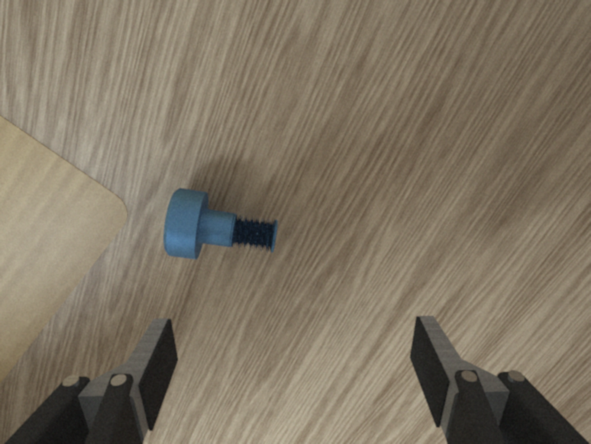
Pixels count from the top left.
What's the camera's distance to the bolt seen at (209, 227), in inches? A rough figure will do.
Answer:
6
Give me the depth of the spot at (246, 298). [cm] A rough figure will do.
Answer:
21
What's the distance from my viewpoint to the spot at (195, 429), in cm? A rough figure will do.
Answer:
25
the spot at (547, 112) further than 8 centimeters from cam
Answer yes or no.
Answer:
Yes.
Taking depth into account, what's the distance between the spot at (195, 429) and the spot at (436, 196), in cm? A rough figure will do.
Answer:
21
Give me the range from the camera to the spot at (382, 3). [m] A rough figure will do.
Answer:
0.15
